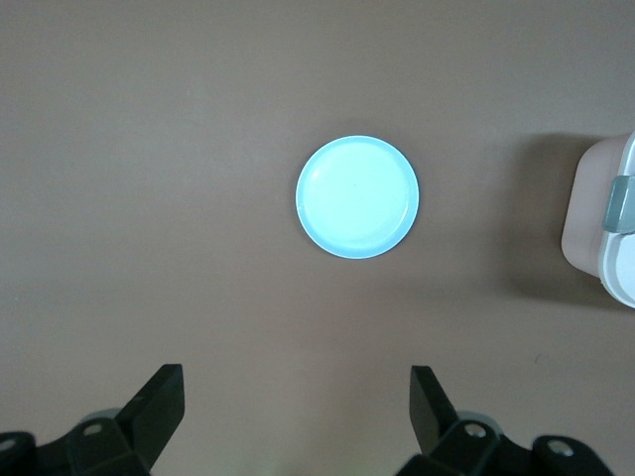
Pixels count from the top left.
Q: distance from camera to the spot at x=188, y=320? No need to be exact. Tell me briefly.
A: The spot at x=188, y=320 is at a depth of 25 in.
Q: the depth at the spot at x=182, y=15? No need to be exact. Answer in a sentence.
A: Measured from the camera, the spot at x=182, y=15 is 23 in away.
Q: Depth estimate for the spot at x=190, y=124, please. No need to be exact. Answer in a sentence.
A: The distance from the camera to the spot at x=190, y=124 comes out to 24 in.
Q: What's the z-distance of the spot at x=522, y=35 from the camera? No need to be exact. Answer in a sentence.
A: Along the camera's viewing axis, the spot at x=522, y=35 is 22 in out.
